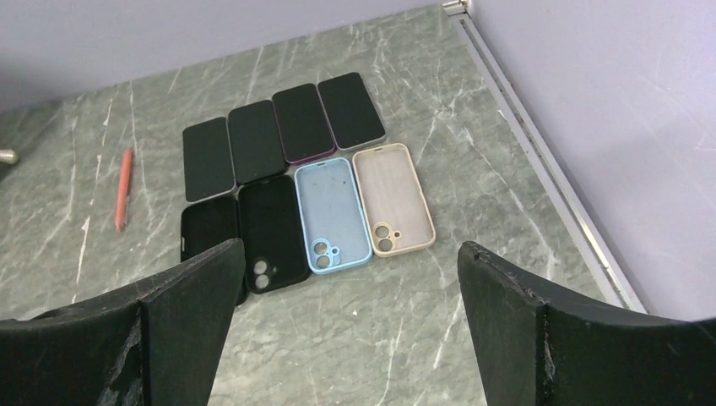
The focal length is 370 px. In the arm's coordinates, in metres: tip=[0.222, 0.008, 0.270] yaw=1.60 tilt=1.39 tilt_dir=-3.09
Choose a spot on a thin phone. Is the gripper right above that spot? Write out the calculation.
Thin phone: pixel (354, 118)
Where the gripper would land: (395, 345)
Gap right in the image ≈ -0.046 m
Gap up in the image ≈ 0.305 m
Image right, in the arm's axes = (cos(yaw), sin(yaw)) = (cos(1.60), sin(1.60)) = (-0.029, 1.000)
Image up, in the arm's axes = (-sin(yaw), cos(yaw)) = (-1.000, -0.029)
Move = gap right · image right + gap up · image up = -0.046 · (-0.029, 1.000) + 0.305 · (-1.000, -0.029) = (-0.304, -0.055) m
Goal = tip + move = (0.222, 0.008) + (-0.304, -0.055) = (-0.082, -0.047) m
Length of the move = √((-0.304)² + (-0.055)²) = 0.309 m
Lined up (within 0.02 m)? 0.309 ≥ 0.02, so no
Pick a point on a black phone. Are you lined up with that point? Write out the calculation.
Black phone: pixel (209, 182)
Where the gripper would land: (395, 345)
Gap right in the image ≈ -0.245 m
Gap up in the image ≈ 0.212 m
Image right, in the arm's axes = (cos(yaw), sin(yaw)) = (cos(1.60), sin(1.60)) = (-0.029, 1.000)
Image up, in the arm's axes = (-sin(yaw), cos(yaw)) = (-1.000, -0.029)
Move = gap right · image right + gap up · image up = -0.245 · (-0.029, 1.000) + 0.212 · (-1.000, -0.029) = (-0.205, -0.251) m
Goal = tip + move = (0.222, 0.008) + (-0.205, -0.251) = (0.017, -0.243) m
Length of the move = √((-0.205)² + (-0.251)²) = 0.324 m
Lined up (within 0.02 m)? 0.324 ≥ 0.02, so no
